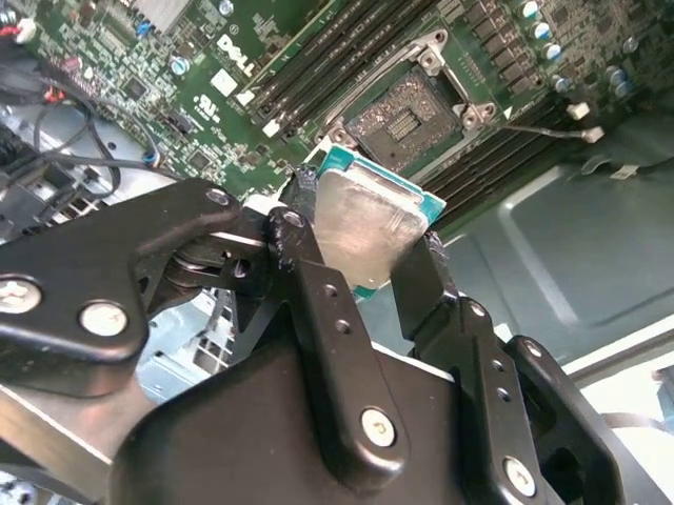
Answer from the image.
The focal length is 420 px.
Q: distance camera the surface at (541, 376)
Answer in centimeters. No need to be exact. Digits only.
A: 10
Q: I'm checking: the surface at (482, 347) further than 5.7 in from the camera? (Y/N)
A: N
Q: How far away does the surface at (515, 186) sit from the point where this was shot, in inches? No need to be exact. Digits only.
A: 12
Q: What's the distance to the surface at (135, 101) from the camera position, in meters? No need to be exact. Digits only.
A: 0.27
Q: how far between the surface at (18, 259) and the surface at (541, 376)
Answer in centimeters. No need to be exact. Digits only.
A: 11
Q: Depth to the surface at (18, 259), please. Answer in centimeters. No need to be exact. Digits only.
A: 6
